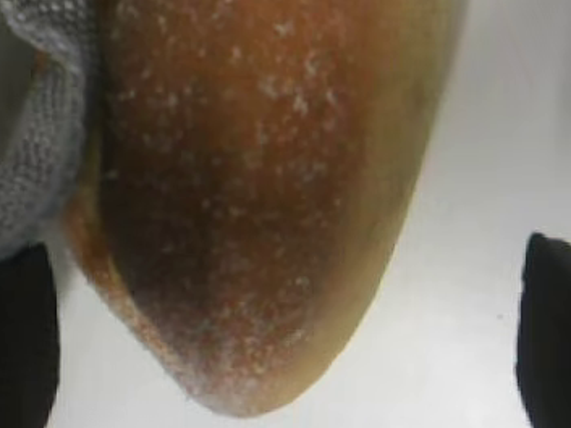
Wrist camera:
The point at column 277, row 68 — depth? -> roughly 12.2 centimeters
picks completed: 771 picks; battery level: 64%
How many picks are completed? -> 771 picks
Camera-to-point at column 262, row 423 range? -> roughly 20.2 centimeters
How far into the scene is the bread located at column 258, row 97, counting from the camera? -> roughly 12.2 centimeters
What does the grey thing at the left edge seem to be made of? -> Woven or knitted fabric
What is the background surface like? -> It is a plain, smooth, whitish surface.
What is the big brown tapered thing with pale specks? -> It looks like a bread roll
